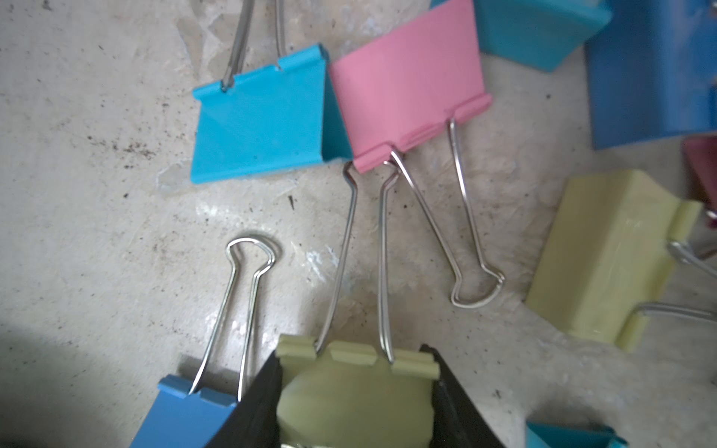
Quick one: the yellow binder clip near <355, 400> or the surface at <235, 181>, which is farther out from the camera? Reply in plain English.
Farther: the surface at <235, 181>

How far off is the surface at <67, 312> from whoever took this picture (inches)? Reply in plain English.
Somewhere near 4.7 inches.

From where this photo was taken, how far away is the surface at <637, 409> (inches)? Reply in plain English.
Roughly 4.0 inches.

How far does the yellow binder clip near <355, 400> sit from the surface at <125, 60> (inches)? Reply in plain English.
approx 6.2 inches

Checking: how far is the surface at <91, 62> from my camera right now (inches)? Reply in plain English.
Roughly 4.4 inches.

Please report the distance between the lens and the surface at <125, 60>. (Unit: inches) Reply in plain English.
It's roughly 4.3 inches from the lens.

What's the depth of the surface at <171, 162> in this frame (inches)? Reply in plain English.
About 4.4 inches.

